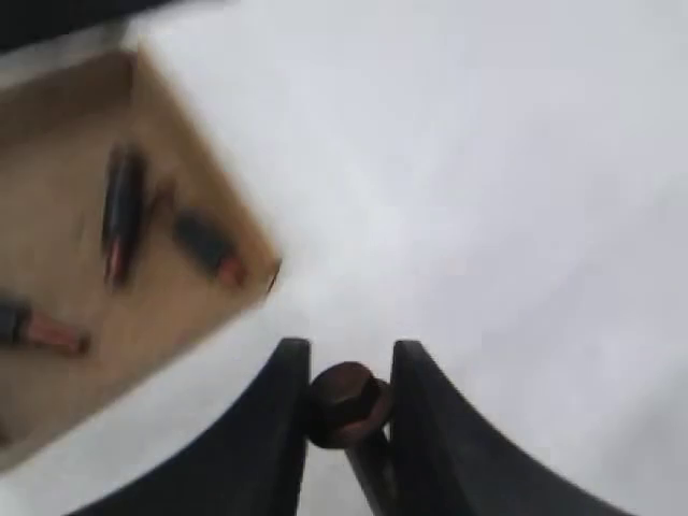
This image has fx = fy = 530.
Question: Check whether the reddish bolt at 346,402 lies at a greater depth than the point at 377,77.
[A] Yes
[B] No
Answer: B

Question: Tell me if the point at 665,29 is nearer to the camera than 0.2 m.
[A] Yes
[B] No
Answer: B

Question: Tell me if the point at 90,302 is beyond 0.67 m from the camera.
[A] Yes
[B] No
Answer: B

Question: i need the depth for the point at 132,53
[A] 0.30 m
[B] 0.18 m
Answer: A

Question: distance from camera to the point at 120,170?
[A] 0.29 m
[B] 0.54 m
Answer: A

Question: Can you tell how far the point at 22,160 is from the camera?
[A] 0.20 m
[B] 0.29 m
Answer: B

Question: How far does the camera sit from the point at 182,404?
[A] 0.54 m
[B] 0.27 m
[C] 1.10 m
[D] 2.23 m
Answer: B

